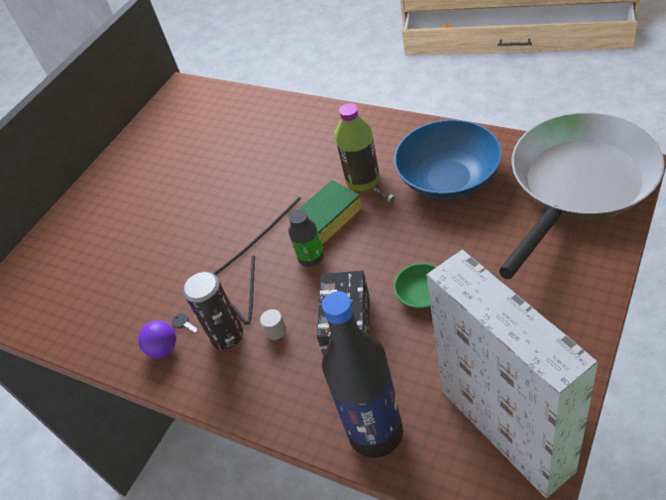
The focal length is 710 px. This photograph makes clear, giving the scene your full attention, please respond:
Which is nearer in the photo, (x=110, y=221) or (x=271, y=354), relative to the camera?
(x=271, y=354)

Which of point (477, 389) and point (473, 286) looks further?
point (477, 389)

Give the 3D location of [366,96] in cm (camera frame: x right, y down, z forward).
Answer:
(12.7, -58.2, 268.7)

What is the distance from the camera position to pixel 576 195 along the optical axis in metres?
1.16

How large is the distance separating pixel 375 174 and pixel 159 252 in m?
0.40

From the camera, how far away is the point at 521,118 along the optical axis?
2454 millimetres

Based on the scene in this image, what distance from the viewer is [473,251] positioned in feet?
3.71

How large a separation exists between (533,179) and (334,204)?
0.34m

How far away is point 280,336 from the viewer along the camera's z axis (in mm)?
1088

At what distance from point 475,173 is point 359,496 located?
0.89m

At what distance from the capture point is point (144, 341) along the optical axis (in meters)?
1.07

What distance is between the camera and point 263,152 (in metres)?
1.38

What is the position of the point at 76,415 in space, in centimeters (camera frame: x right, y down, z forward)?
(-56.6, 36.5, 158.7)

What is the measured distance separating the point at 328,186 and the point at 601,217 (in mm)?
456

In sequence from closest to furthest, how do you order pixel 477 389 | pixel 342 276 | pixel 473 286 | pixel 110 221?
pixel 473 286
pixel 477 389
pixel 342 276
pixel 110 221

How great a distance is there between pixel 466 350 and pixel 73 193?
0.91 m

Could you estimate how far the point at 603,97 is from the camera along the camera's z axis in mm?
2448

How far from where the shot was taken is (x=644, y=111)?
2366 millimetres

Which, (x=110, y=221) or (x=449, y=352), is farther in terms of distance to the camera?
(x=110, y=221)

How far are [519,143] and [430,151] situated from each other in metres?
0.16

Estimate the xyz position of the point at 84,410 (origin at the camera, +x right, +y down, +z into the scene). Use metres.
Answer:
(-0.555, 0.358, 1.606)

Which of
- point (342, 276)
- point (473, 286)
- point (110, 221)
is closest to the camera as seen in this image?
point (473, 286)

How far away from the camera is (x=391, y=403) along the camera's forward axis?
868 millimetres
